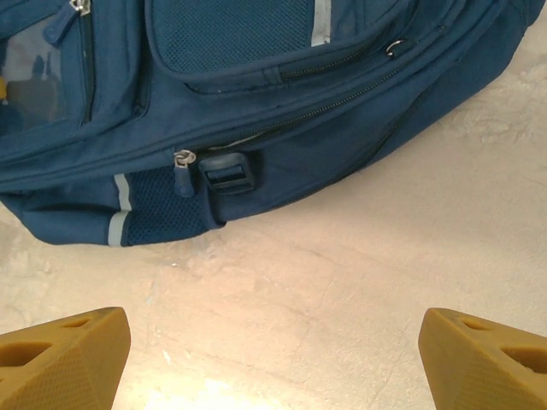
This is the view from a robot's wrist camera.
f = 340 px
For a 65 millimetres opening, is the dark buckle narrow enough? Return a boolean.
Answer:
true
